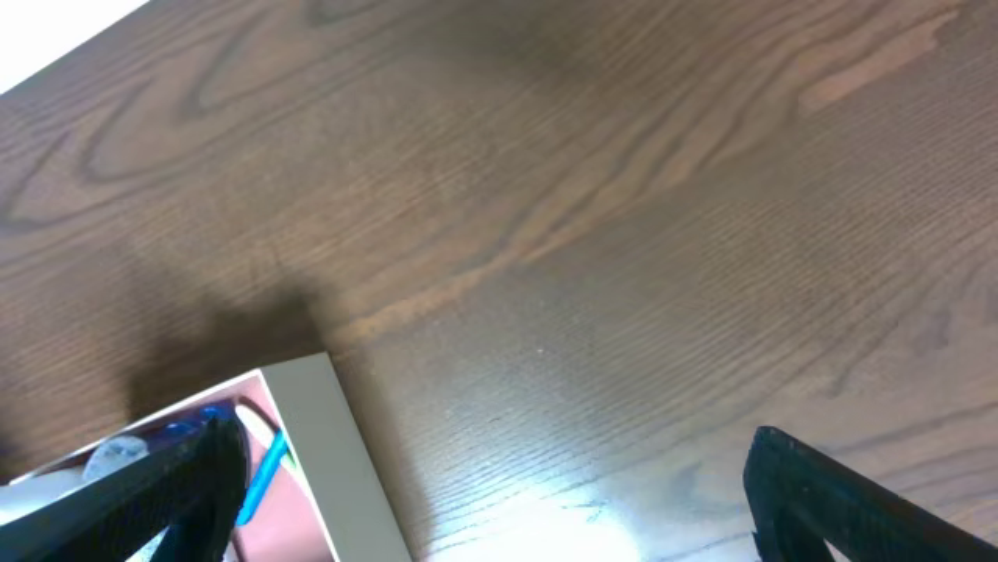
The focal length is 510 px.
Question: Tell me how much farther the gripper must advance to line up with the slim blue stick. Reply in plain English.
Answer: Depth-wise, along the approach, the slim blue stick lies in front of the fingers by 21.9 cm.

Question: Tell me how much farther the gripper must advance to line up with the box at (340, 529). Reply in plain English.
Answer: Depth-wise, along the approach, the box lies in front of the fingers by 14.9 cm.

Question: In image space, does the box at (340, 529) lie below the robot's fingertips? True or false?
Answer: True.

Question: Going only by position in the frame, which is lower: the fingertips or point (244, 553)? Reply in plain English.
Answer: Point (244, 553) is lower in the frame.

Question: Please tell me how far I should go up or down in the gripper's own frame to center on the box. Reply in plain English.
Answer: The end-effector-frame vertical offset from the gripper line to the box comes out to 20.3 cm down.

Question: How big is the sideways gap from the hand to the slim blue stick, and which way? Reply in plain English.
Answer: The off-center distance of the slim blue stick from the gripper centerline is 17.4 cm left.

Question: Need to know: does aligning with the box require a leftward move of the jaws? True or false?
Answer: true

